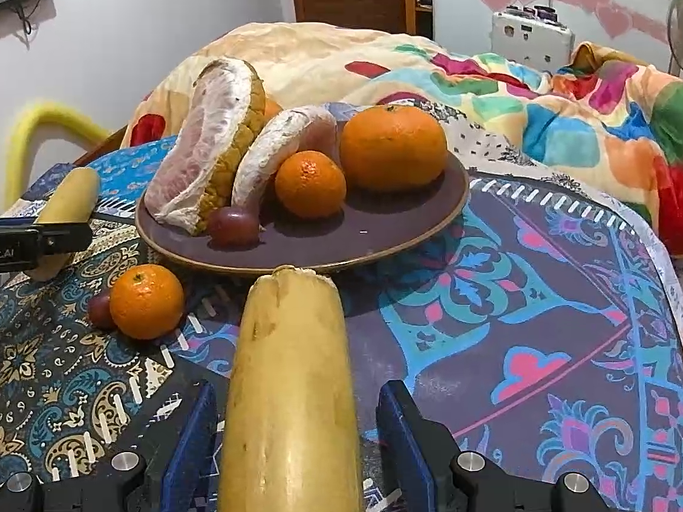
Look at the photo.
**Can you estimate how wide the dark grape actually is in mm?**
About 27 millimeters

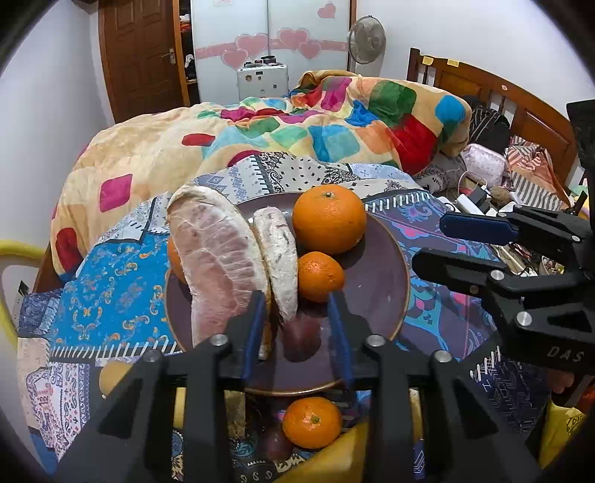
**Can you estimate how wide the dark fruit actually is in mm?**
About 26 millimeters

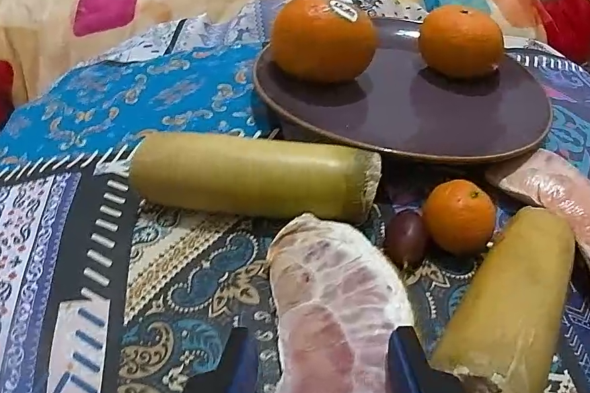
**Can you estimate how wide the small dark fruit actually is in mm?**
About 19 millimeters

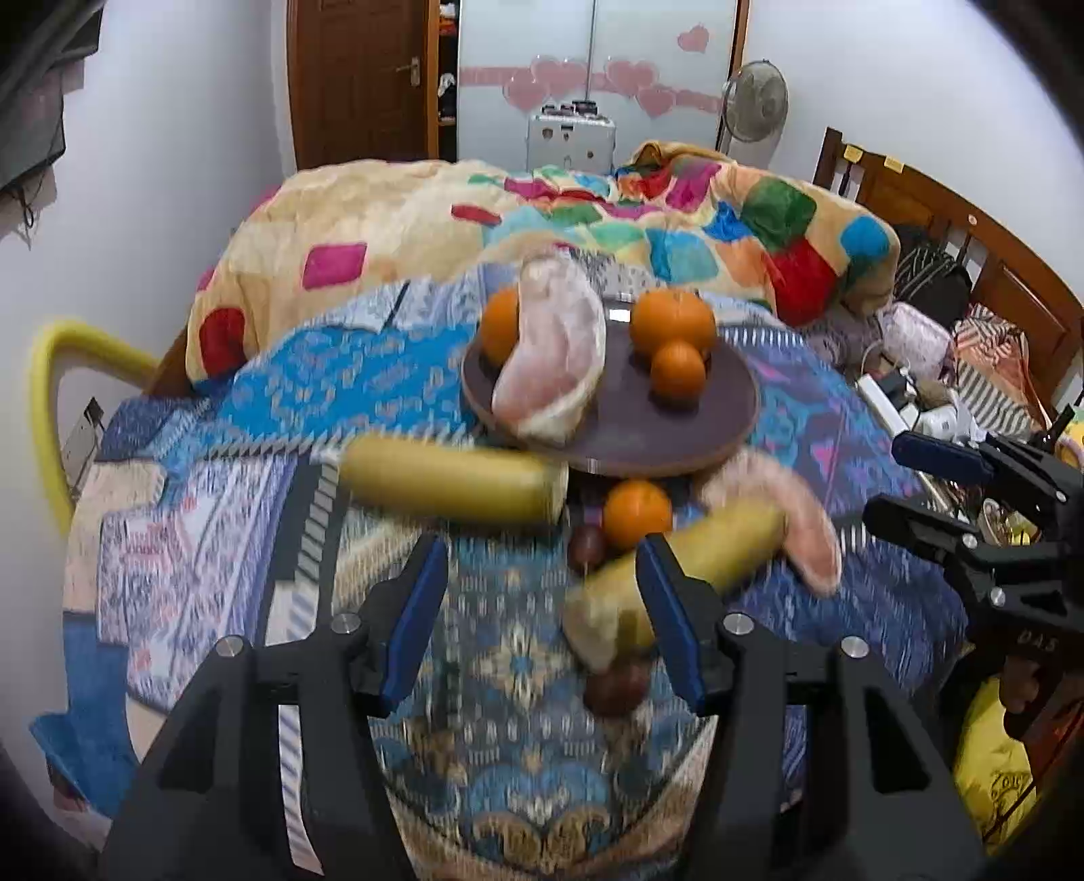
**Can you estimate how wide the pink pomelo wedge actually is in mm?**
About 48 millimeters

